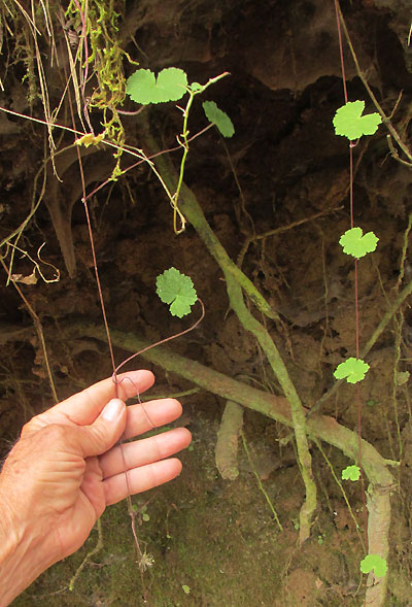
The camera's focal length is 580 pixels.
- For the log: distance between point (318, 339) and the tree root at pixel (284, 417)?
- Approximately 12.4 cm.
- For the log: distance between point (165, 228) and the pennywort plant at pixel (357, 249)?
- Approximately 28.6 cm.
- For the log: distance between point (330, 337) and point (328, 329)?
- Approximately 1.1 cm.
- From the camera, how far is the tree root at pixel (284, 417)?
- 64.6 cm or so.
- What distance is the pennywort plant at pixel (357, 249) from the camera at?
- It's 42.0 cm away.
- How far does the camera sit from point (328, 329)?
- Approximately 70.7 cm.
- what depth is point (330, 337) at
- The camera is 71.1 cm from point (330, 337).
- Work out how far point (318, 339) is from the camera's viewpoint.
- 72.1 cm, roughly.
